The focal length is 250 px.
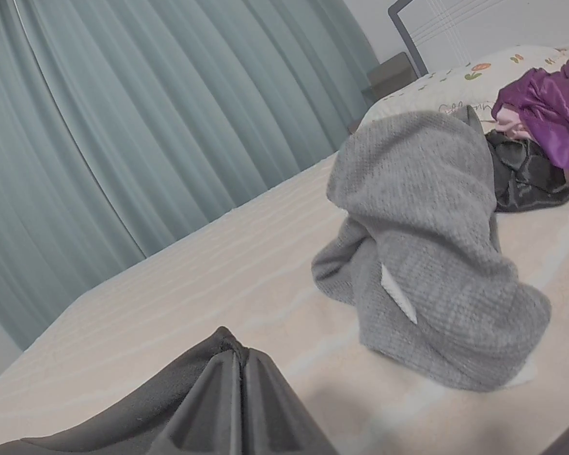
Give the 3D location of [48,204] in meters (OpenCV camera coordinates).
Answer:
(-1.396, -0.138, 1.084)

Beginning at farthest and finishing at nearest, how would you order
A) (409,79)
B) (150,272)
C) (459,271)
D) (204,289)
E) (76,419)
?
(409,79) > (150,272) > (204,289) > (76,419) > (459,271)

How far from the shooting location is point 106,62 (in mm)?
970

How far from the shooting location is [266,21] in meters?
1.100

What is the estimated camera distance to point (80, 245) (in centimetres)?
118.7

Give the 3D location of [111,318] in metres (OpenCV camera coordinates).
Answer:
(-0.385, 0.212, 0.463)

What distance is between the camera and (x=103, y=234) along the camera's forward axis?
1203mm

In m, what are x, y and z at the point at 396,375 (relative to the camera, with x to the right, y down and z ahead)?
(0.071, 0.088, 0.137)

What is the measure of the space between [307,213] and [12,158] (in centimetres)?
180.4

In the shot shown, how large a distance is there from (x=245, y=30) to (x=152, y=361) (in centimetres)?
145.1

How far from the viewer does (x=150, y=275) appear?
64.4 cm

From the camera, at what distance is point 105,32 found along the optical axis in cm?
91.8

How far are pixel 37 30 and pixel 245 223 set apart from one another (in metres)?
1.802

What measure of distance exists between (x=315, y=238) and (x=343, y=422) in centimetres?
26.6

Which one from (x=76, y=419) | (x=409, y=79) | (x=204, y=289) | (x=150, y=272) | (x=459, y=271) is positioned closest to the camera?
(x=459, y=271)

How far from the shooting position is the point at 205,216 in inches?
50.89

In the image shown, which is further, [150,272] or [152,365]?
[150,272]

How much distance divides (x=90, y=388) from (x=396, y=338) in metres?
0.365

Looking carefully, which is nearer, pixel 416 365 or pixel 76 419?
pixel 416 365

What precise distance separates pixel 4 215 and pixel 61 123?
2.608 feet

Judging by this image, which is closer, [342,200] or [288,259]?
[342,200]

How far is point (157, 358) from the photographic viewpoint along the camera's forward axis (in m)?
0.257

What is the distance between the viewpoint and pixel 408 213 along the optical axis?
0.467ft
